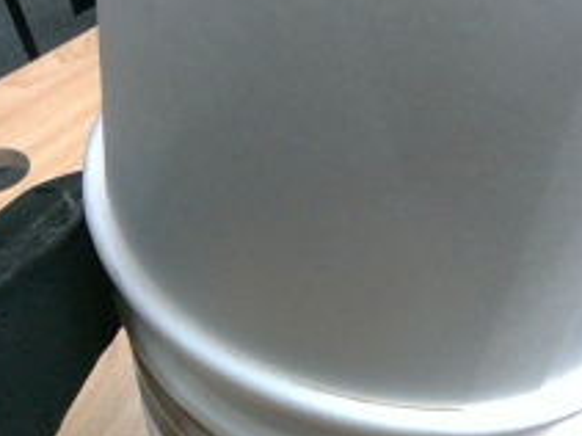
Q1. Q: distance between the spot at pixel column 75, row 235 and the spot at pixel column 478, row 351? (in metres)
A1. 0.054

Q2. Need depth of the spot at pixel column 448, row 409 from the camera. (in metres)
A2. 0.061

Q3. Can you tell me which is farther away, the spot at pixel column 75, row 235 or the spot at pixel column 26, row 120?
A3. spot at pixel column 26, row 120

Q4. Order the spot at pixel column 75, row 67 and the spot at pixel column 459, row 37 by distance to the camera: which is closest?
A4. spot at pixel column 459, row 37

Q5. Is the spot at pixel column 117, row 384 located more distant from the camera compared to the spot at pixel column 478, row 351?
A5. Yes

Q6. How far off is the spot at pixel column 117, row 384 from the spot at pixel column 75, row 67? (in metres)
A6. 0.319

Q7. I'm wondering how far the spot at pixel column 459, row 37 is from the spot at pixel column 26, row 120. (in metres)
A7. 0.497

